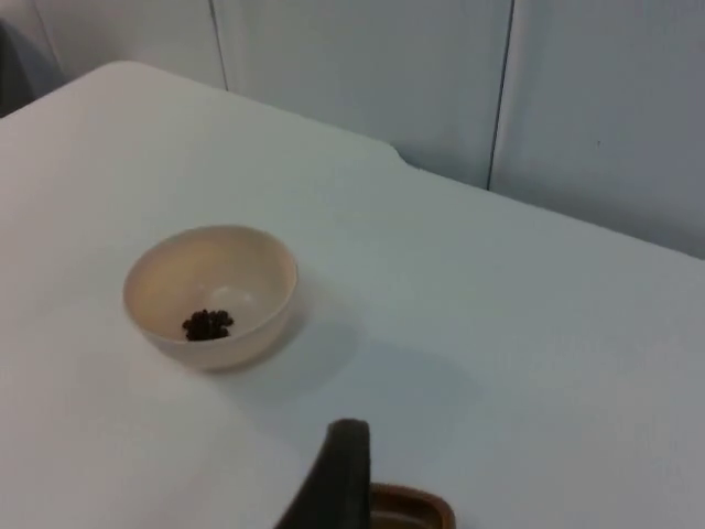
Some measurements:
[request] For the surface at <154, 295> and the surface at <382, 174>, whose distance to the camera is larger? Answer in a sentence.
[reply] The surface at <382, 174> sits farther back.
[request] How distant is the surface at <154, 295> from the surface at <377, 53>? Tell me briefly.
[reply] About 382 mm, straight-line.
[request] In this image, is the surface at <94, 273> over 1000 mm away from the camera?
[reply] No.
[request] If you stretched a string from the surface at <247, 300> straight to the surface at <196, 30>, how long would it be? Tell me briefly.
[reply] About 467 mm, straight-line.
